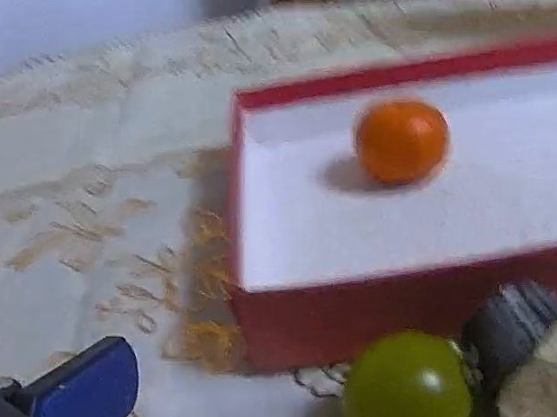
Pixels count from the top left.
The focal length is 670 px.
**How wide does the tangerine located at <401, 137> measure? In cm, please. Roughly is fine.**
4 cm

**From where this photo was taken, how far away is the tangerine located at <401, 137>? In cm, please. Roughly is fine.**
30 cm

